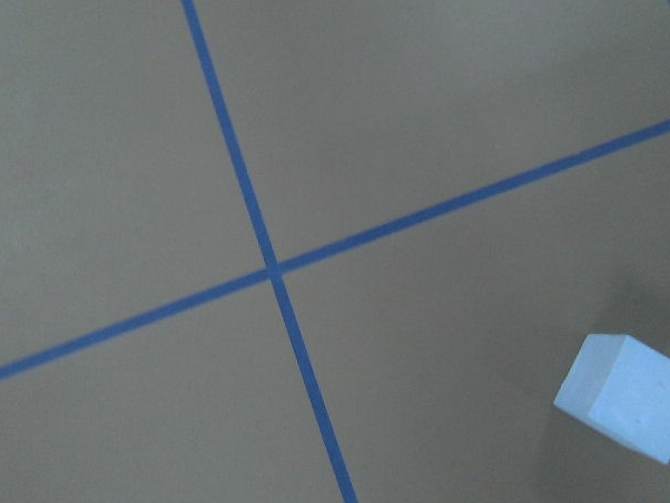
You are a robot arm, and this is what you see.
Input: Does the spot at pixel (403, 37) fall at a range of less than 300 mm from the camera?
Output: nope
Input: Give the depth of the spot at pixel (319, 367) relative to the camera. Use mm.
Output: Somewhere near 409 mm.
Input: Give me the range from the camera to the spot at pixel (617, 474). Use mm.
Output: Somewhere near 396 mm.
